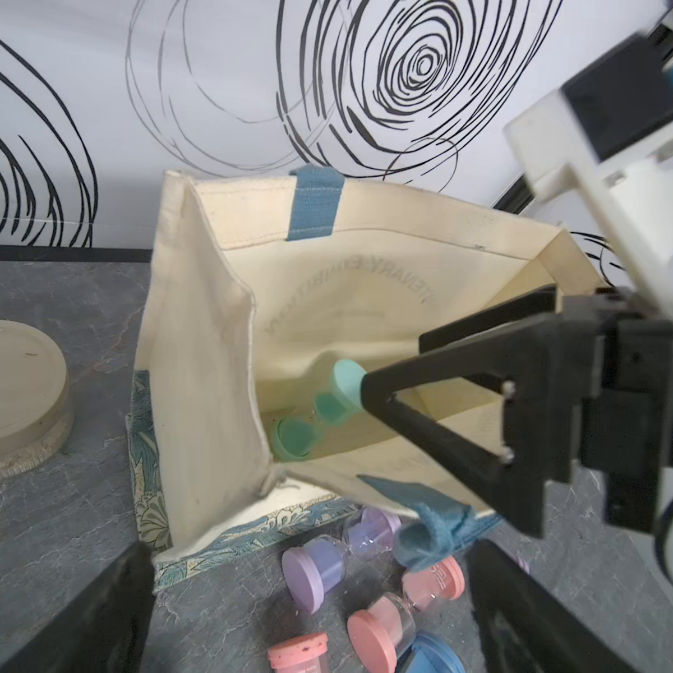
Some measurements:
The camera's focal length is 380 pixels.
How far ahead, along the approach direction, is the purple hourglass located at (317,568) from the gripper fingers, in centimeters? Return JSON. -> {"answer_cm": 11.6}
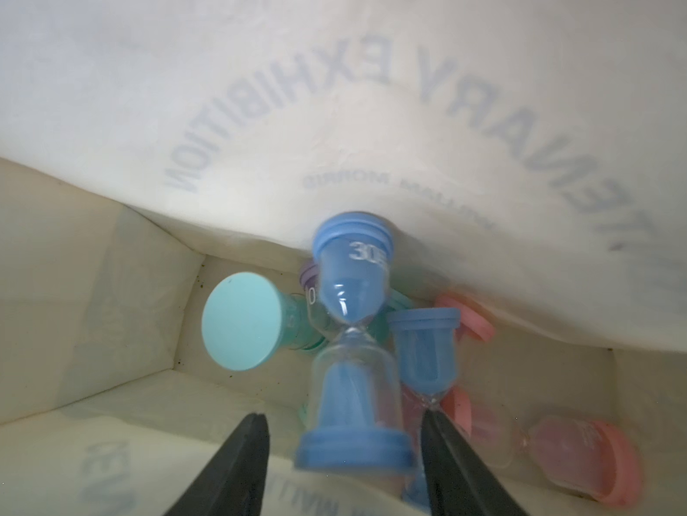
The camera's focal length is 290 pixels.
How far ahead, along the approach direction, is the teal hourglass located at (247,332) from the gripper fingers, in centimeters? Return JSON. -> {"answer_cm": 4.4}
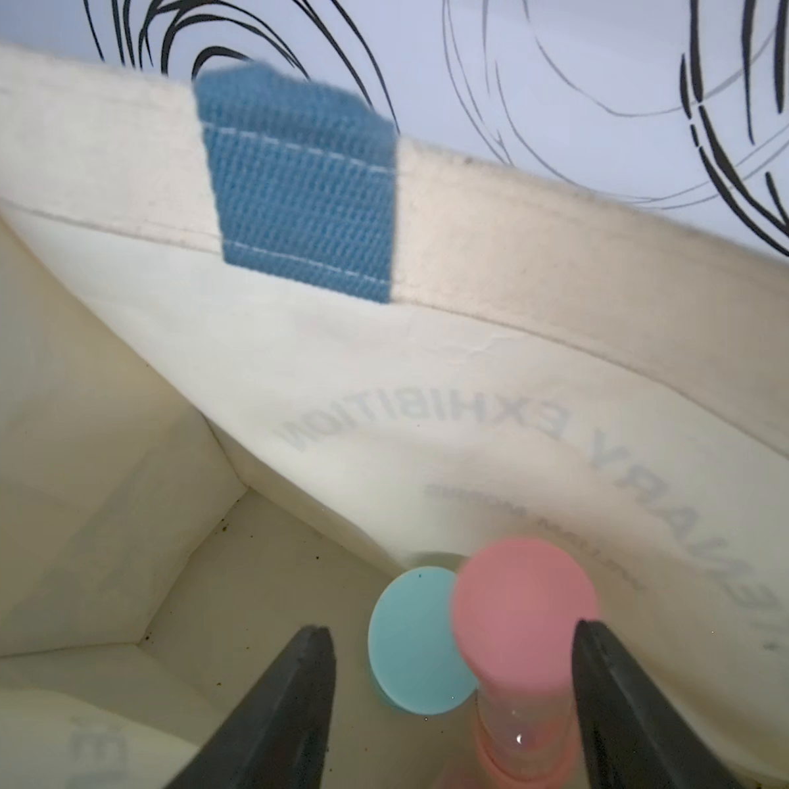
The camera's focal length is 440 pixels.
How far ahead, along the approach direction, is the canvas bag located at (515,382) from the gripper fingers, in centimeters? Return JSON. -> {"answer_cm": 4.2}
